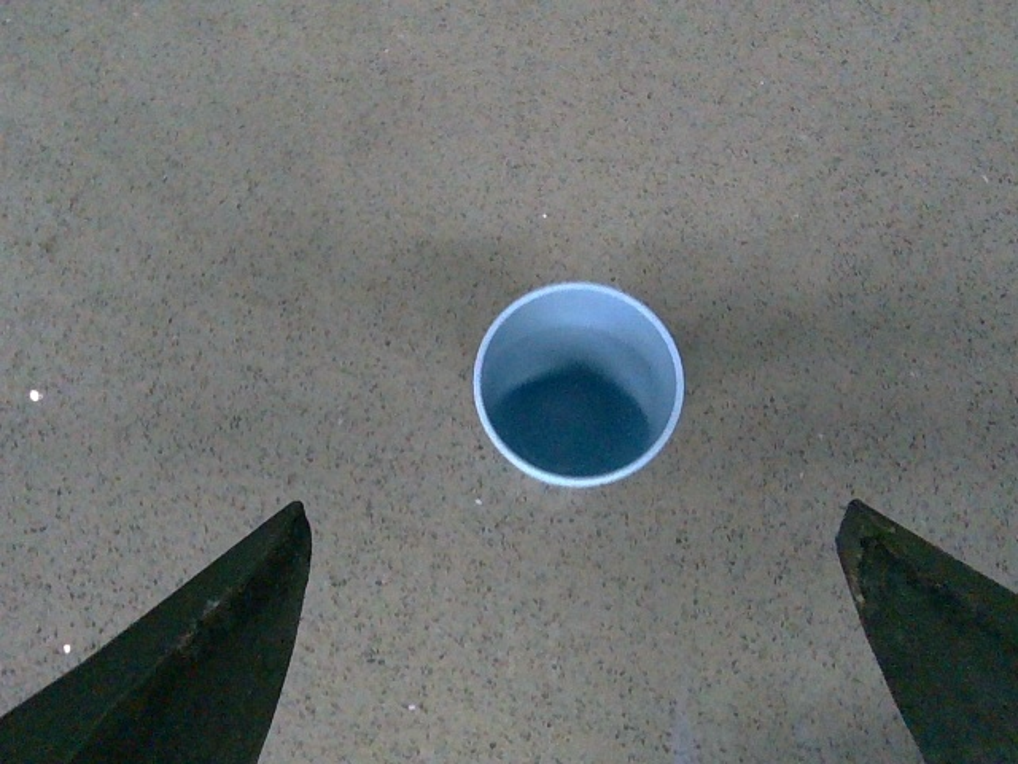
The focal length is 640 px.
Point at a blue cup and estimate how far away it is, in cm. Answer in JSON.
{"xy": [578, 370], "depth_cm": 32.1}
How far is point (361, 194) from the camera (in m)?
0.379
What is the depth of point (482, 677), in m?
0.301
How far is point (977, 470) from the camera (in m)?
0.323
